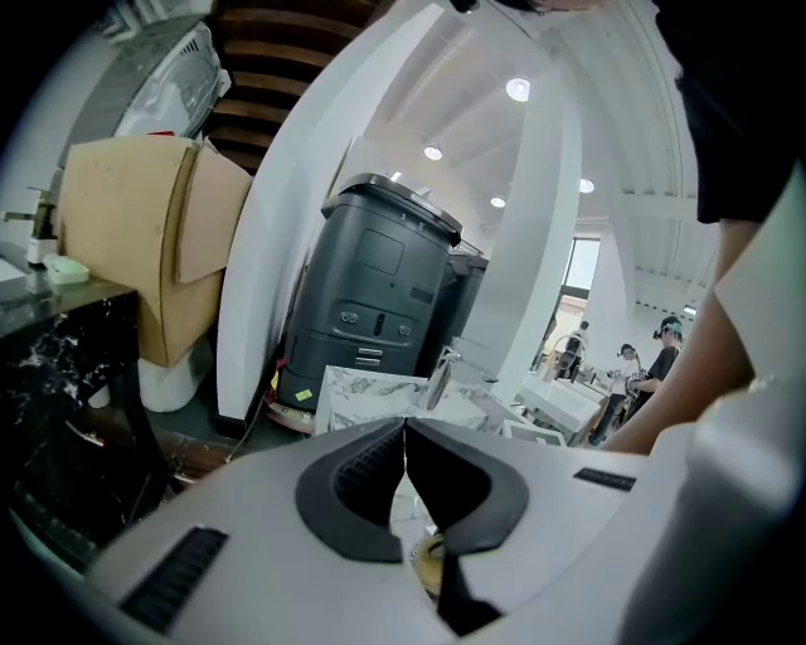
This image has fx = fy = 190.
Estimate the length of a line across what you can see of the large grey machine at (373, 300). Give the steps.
Real size ~ 53.8 cm
Edges: (300, 283), (432, 315)
Size in the image = sqrt((432 - 300)**2 + (315 - 283)**2) = 136 px
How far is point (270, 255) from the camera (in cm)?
50.1
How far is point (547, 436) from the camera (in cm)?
13.4
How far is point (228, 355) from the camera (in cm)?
45.2
